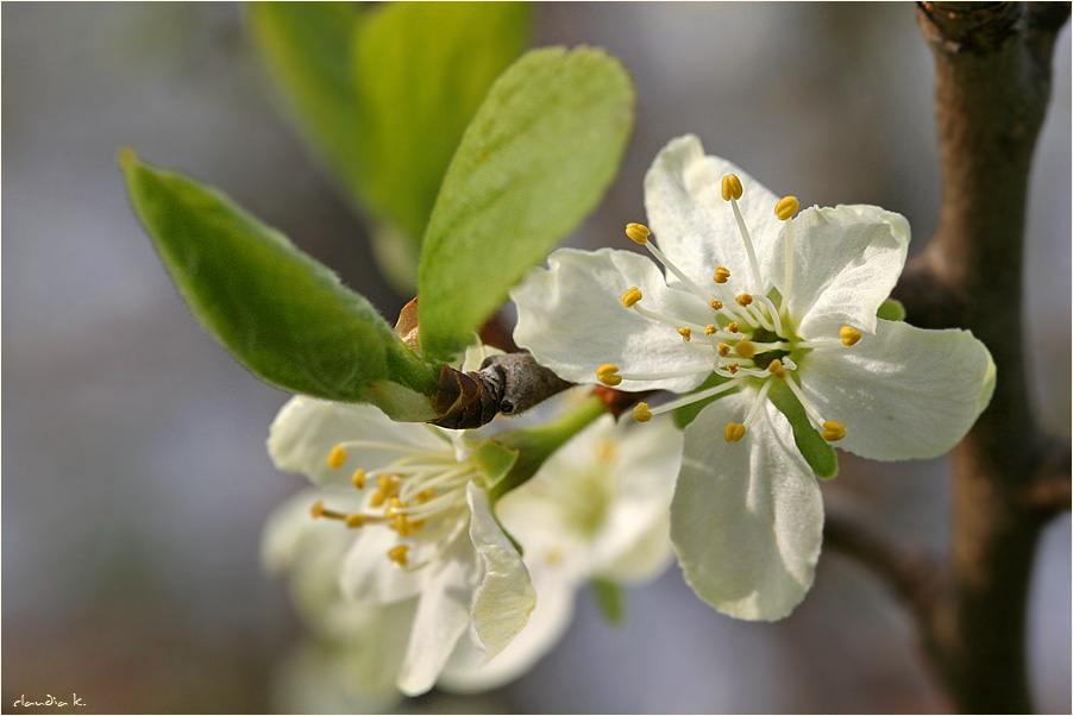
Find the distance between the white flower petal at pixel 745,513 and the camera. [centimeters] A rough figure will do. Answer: Roughly 8cm from the viewpoint.
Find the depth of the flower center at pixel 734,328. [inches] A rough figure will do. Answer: It's about 3in away.
